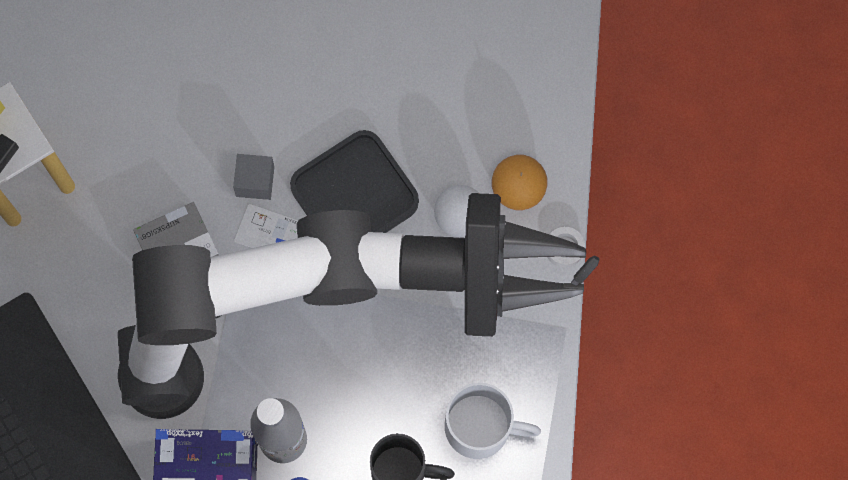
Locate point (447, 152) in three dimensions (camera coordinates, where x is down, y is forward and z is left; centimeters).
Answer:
(-11.4, 237.7, -3.1)

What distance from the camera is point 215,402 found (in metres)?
2.293

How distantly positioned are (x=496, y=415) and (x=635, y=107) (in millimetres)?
918

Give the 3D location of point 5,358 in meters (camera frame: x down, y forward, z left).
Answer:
(0.149, 2.293, 0.524)

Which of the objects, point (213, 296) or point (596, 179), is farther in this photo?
point (596, 179)

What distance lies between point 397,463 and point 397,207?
1.082 ft

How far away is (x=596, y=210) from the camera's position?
300.7cm

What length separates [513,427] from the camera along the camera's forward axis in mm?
2217

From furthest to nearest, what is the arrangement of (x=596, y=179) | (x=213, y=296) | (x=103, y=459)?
(x=596, y=179) > (x=103, y=459) > (x=213, y=296)

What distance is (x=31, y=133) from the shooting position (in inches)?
86.50

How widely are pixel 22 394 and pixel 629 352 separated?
106.8 centimetres

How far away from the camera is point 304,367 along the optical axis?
2305 millimetres

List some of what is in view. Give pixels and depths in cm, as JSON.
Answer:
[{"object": "mug", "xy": [403, 460], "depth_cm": 227.4}]

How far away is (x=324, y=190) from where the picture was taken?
7.742 ft

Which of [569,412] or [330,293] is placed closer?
[330,293]

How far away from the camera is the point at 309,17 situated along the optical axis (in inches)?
95.27

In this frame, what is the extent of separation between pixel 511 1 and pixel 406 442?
0.616 meters

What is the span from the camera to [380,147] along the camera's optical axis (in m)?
2.363
